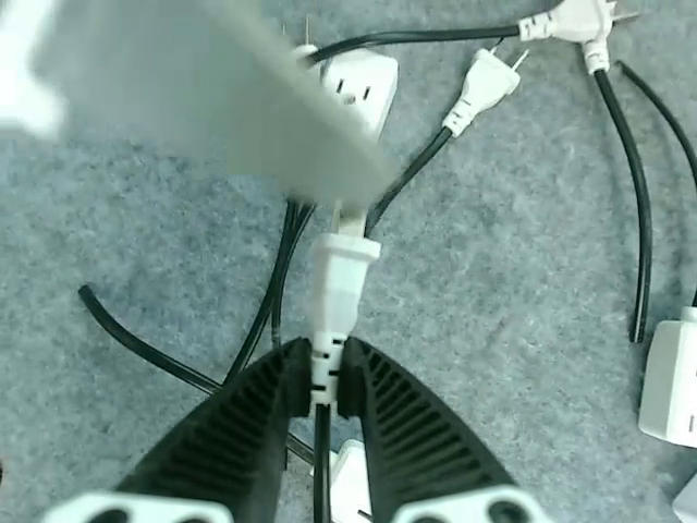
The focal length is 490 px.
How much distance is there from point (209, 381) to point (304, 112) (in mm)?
133

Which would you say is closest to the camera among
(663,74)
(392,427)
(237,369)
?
(392,427)

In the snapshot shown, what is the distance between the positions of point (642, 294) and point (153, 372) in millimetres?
211

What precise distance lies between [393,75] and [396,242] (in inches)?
2.81

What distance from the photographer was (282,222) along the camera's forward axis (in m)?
0.219

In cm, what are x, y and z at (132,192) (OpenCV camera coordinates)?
(-10.1, -3.1, 21.8)

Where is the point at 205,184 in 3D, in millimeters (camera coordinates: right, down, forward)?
(-70, -35, 220)

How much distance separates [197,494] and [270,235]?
0.149 meters

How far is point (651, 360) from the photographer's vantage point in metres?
0.211

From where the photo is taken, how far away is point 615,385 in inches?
8.46

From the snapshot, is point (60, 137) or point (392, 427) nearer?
point (392, 427)

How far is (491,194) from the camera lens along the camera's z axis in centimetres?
22.5

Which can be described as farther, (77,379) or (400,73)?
(400,73)

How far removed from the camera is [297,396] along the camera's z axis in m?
0.113

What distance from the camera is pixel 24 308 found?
0.208 m

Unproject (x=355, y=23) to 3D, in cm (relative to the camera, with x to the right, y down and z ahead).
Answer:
(-0.3, -11.4, 23.5)

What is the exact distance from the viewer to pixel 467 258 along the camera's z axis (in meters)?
0.220

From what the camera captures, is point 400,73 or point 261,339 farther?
point 400,73

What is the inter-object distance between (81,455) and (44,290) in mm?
71

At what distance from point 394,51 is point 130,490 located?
214mm

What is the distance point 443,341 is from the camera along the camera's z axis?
0.703 ft

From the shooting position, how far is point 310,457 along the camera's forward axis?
19.5 centimetres

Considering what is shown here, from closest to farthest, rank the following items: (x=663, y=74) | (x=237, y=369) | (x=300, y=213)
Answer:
(x=237, y=369) → (x=300, y=213) → (x=663, y=74)
